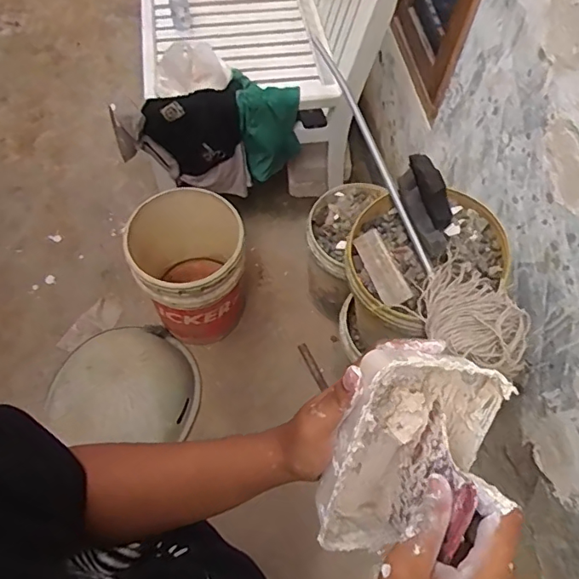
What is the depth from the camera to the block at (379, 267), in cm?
96.2
